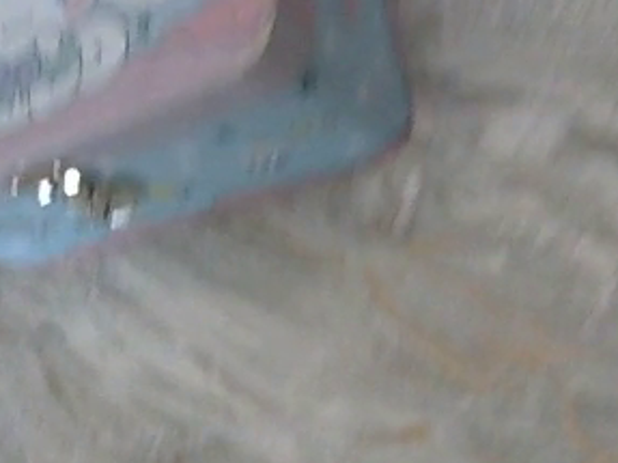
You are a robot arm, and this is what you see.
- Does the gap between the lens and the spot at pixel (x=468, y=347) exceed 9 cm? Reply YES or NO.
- YES
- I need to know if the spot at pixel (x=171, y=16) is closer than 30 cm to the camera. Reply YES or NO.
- YES
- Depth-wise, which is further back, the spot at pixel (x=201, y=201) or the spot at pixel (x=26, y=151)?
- The spot at pixel (x=201, y=201)
